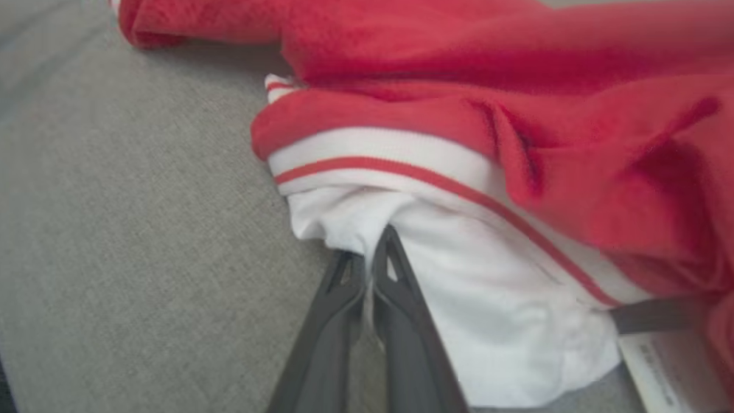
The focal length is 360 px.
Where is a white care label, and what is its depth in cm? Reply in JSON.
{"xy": [667, 360], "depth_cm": 10.5}
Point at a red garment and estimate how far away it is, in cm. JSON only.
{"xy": [647, 109], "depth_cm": 9.1}
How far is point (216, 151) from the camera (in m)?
0.166
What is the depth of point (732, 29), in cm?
9.4
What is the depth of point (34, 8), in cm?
25.0
